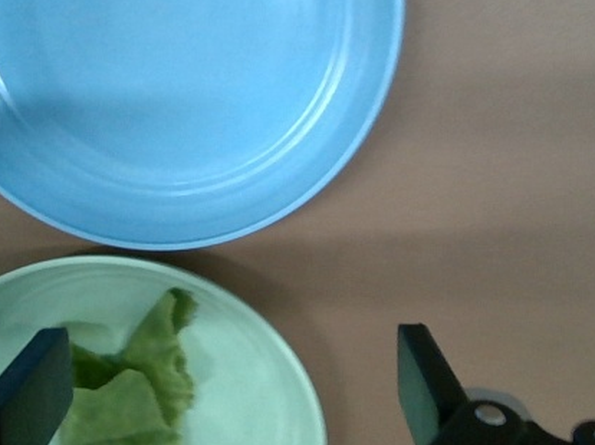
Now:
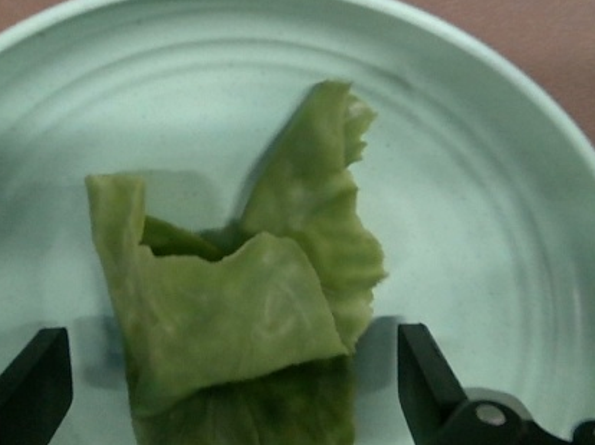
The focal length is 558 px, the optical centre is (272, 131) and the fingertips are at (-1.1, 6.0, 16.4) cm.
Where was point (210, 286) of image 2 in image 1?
[95, 399]
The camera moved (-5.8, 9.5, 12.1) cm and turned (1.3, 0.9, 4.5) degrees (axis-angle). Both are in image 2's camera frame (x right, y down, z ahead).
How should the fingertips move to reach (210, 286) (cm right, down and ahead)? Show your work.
Same point in image 1: (95, 399)
Lens distortion: small
With the camera's turn undone = (95, 399) rotated by (-1.3, -0.9, -4.5) degrees = (106, 430)
Disparity in y = 430 - 286 = 144 px
Pixels from centre = 430 - 131 = 299 px
Depth = (focal length · move down - pixels from centre · move ahead) / disparity = (558 · 9.5 - 299 · 12.1) / 144 = (5301 - 3617.9) / 144 = 1683.1 / 144 = 11.7 cm
Right of the camera = (x - centre x) · depth / focal length = (210 - 272) · 11.7 / 558 = -1.3 cm
Down from the camera = (y - centre y) · depth / focal length = (286 - 131) · 11.7 / 558 = 3.2 cm
Offset = (right, down, depth) - fingertips = (-1.3, 3.2, 11.7) - (-1.1, 6.0, 16.4) = (-0.2, -2.8, -4.7) cm
Between the fingers? no
